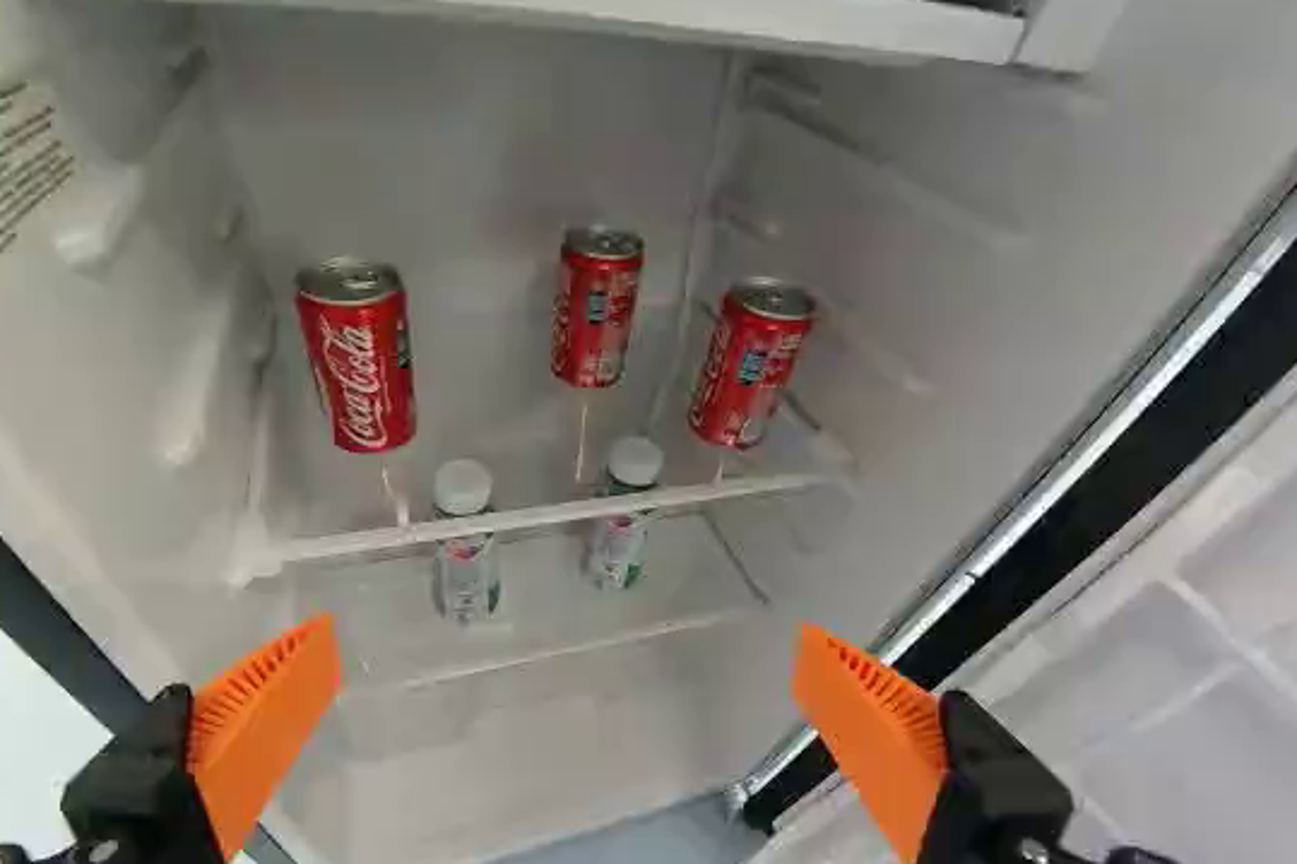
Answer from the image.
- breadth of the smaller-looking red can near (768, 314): 52 mm
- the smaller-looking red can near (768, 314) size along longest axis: 108 mm
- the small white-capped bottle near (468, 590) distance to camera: 455 mm
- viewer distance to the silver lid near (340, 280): 306 mm
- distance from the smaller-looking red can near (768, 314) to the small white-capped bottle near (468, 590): 292 mm
